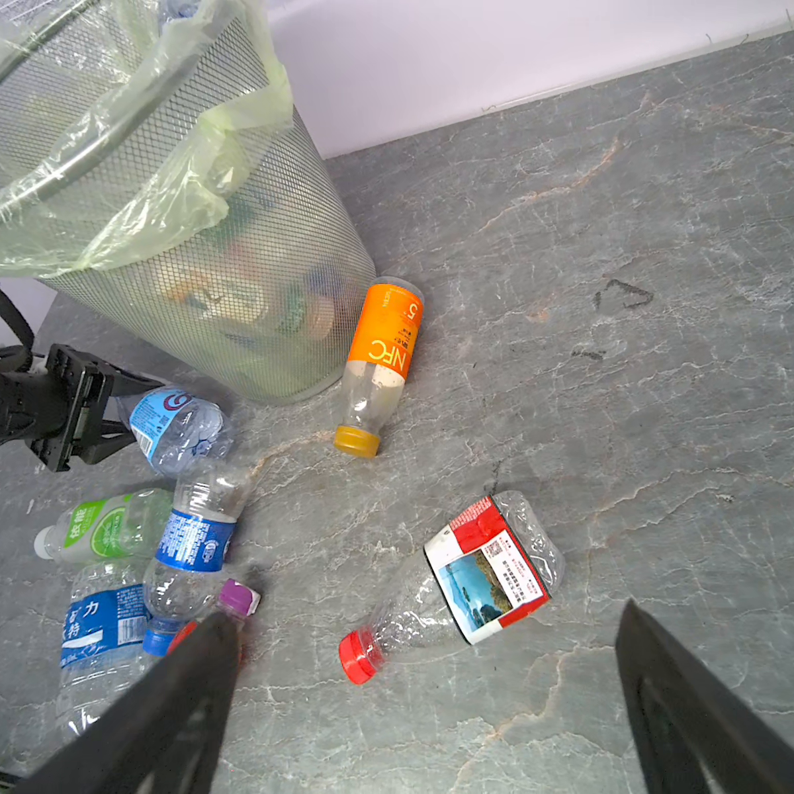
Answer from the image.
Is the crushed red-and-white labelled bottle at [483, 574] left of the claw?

no

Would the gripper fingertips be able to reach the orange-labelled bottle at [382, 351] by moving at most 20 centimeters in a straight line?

no

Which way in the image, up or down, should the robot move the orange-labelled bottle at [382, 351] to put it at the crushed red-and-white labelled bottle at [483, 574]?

down

